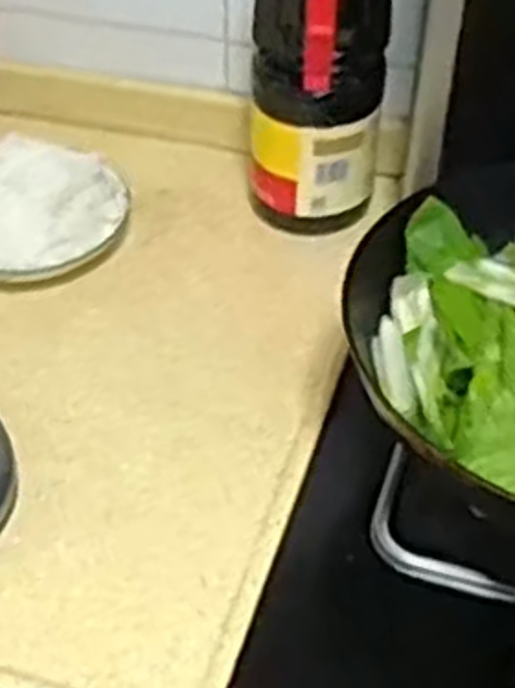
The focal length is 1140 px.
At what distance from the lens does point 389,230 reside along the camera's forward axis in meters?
0.756

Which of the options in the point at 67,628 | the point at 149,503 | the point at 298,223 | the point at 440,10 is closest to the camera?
the point at 67,628

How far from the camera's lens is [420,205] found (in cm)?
78.2

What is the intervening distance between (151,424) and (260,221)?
0.250 metres

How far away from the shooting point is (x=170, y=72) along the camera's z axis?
1.070m

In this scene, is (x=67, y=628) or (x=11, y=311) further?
(x=11, y=311)

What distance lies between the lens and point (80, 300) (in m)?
0.930

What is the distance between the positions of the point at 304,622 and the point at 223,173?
16.89 inches

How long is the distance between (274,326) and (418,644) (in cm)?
26.8

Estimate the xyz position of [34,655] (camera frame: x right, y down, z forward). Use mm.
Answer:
(-138, 193, 684)

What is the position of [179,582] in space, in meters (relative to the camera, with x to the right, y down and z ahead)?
(-0.050, 0.154, 0.729)

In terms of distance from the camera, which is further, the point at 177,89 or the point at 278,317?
the point at 177,89

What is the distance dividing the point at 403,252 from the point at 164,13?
1.295 ft

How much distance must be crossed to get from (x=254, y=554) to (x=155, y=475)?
0.100 metres

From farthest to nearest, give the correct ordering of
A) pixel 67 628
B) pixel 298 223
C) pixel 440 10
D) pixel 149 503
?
pixel 298 223 > pixel 440 10 > pixel 149 503 > pixel 67 628

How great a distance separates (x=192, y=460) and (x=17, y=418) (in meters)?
0.136

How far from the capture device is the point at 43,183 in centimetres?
92.6

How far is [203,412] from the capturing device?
84.4 cm

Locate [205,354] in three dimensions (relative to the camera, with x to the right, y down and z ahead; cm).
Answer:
(-4.1, 0.8, 89.0)

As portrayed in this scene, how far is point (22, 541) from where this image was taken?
746 millimetres

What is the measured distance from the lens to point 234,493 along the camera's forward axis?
0.779 m

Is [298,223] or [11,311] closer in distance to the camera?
[11,311]

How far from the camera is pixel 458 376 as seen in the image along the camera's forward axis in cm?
70.1
